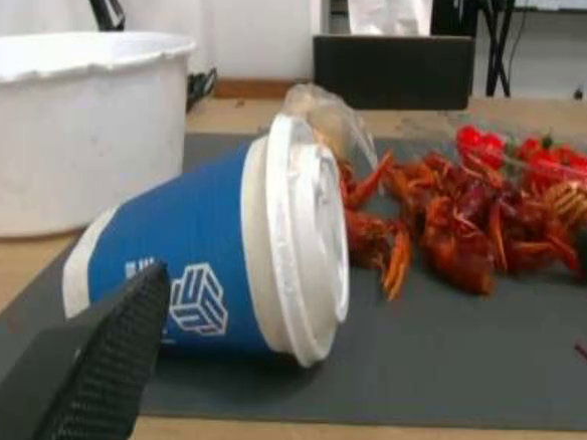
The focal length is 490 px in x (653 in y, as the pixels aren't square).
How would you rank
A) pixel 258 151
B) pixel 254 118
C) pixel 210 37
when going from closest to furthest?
pixel 258 151
pixel 254 118
pixel 210 37

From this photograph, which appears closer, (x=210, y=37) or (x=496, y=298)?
(x=496, y=298)

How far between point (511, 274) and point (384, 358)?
0.116m

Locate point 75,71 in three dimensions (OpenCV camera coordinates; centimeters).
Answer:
(-13.8, -7.1, 32.0)

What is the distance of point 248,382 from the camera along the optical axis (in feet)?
0.743

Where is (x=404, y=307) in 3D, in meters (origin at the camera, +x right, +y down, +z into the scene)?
(0.063, 0.037, 0.274)

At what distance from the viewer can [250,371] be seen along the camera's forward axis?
0.233 meters

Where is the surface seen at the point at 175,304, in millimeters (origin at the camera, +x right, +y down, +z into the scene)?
(-50, 27, 213)

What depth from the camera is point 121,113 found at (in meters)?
0.351

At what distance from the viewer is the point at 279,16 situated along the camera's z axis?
733 mm

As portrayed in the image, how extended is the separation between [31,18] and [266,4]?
383 mm

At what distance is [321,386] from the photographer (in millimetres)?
223

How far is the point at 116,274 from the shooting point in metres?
0.223

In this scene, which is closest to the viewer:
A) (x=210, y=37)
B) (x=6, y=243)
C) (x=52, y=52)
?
(x=6, y=243)

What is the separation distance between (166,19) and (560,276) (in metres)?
0.671

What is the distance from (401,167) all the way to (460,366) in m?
0.200

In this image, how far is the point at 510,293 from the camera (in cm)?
28.2

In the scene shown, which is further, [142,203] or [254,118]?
[254,118]

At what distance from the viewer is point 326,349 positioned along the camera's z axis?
0.220m

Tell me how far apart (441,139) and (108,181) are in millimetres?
369

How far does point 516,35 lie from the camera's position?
2.515m

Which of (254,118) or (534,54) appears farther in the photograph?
(534,54)

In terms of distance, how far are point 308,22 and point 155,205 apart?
1.809ft
